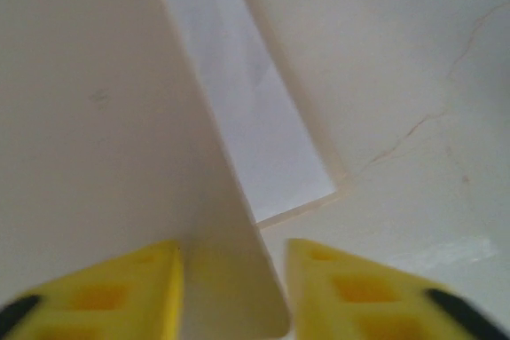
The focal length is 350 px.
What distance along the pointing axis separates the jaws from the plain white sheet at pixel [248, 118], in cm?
Still 10.6 centimeters.
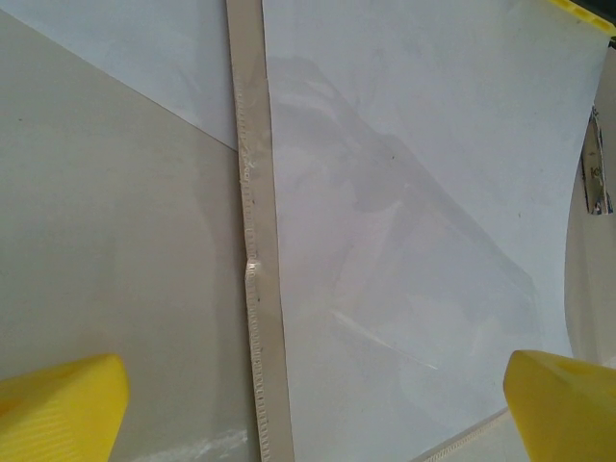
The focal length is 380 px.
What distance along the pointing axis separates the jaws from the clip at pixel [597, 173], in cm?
Still 20.8 centimeters.
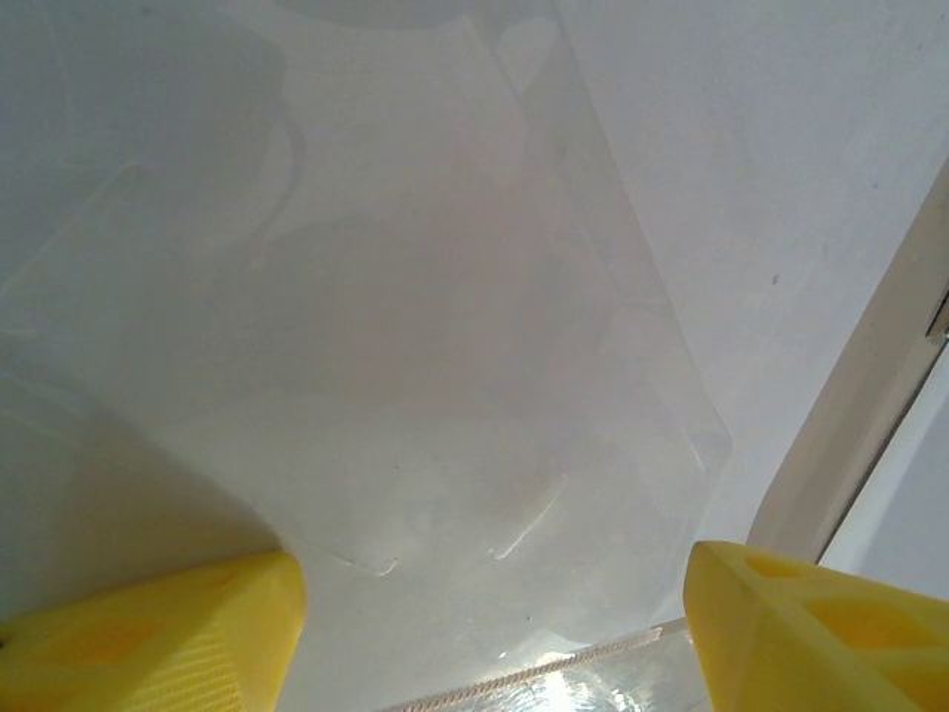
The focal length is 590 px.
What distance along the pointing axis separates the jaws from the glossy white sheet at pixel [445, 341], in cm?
Still 1.1 centimeters.
